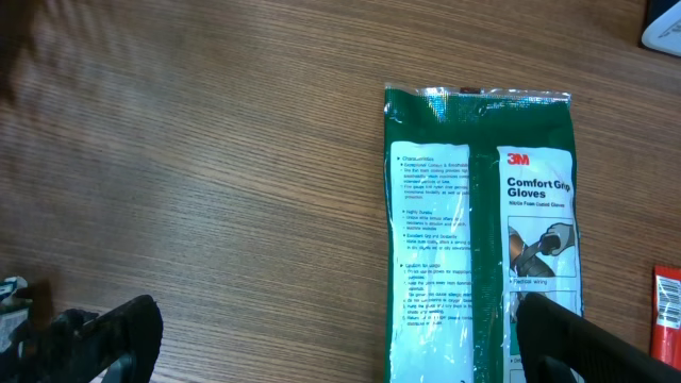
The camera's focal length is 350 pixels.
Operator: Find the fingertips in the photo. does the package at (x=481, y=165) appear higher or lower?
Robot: The package at (x=481, y=165) is higher in the photo.
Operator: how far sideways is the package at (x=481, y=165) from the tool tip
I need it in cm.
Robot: Approximately 9.4 cm right.
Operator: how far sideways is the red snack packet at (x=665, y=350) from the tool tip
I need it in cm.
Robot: Approximately 21.6 cm right.
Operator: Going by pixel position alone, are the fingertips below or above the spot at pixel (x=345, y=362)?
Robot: In the picture, the fingertips are above the spot at pixel (x=345, y=362).
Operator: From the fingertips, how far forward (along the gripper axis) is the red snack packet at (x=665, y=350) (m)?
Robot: Approximately 0.088 m.
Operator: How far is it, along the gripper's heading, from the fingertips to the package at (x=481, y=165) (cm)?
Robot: About 14.4 cm.
